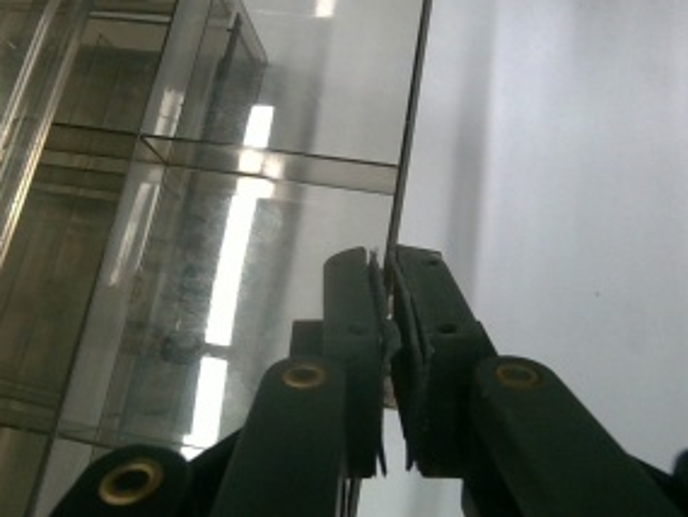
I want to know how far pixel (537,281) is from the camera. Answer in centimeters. roughly 19.5 cm
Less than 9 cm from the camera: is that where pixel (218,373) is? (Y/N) N
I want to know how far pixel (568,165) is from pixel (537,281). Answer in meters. roughly 0.048 m
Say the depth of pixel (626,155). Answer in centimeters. roughly 20.4 cm
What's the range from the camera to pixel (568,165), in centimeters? roughly 20.5 cm
